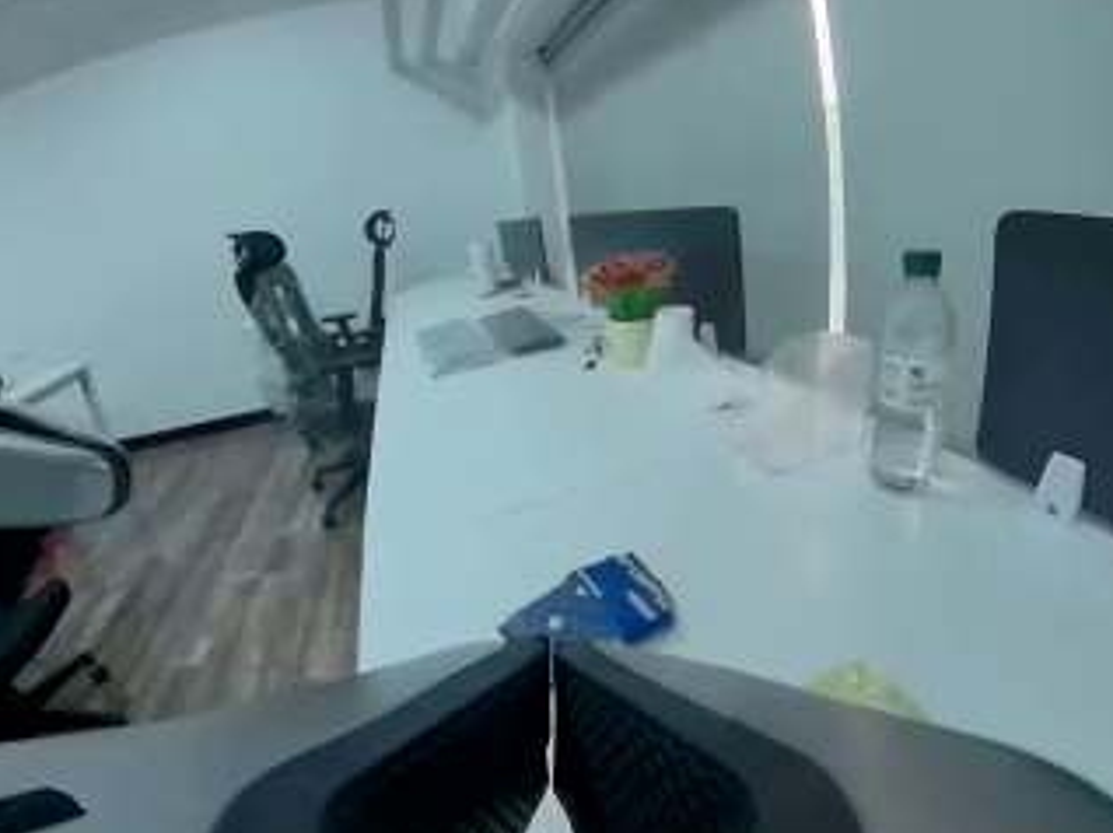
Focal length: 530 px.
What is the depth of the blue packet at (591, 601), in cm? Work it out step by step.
Actual size: about 10.7 cm
Opposite edges: (524, 607), (670, 595)
Size in the image = sqrt((670 - 524)^2 + (607 - 595)^2) = 146 px
Depth = focal length * actual size / size in the image = 530 * 10.7 / 146 = 38.8 cm
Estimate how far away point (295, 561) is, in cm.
174.7
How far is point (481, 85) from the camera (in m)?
3.02
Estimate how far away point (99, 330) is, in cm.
271.7
